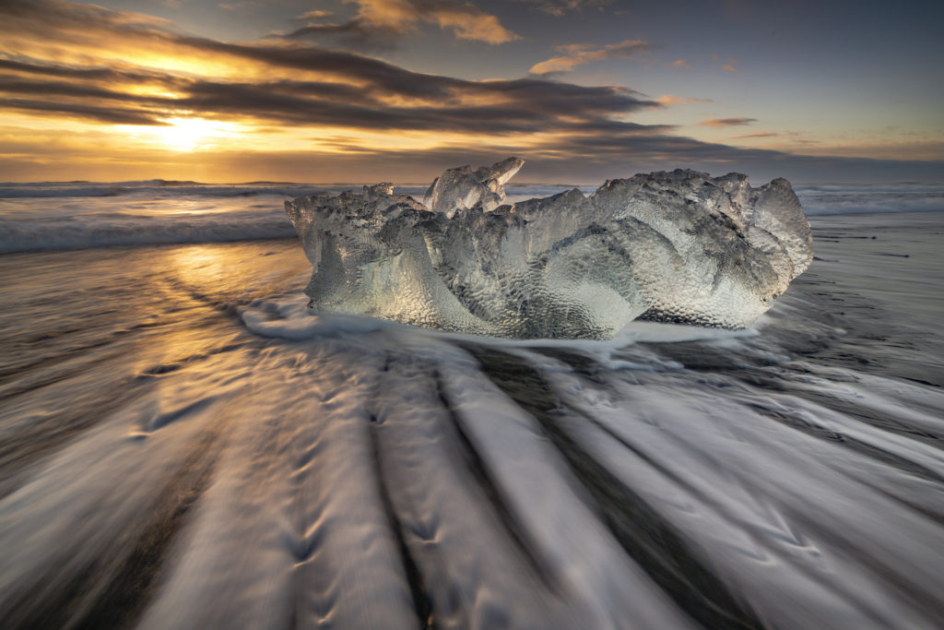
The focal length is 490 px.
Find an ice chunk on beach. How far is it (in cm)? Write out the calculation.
Position in the image: (553, 252)
Edge pixels: (308, 256), (810, 248)
Size in pixels = √((810 - 308)² + (256 - 248)²) = 502 px
Real size ≈ 220.0 cm
Depth = focal length · real size / size in pixels = 490 · 220.0 / 502 = 214.7 cm
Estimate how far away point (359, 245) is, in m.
2.17
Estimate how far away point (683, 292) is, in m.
2.14
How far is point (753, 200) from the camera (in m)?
2.83
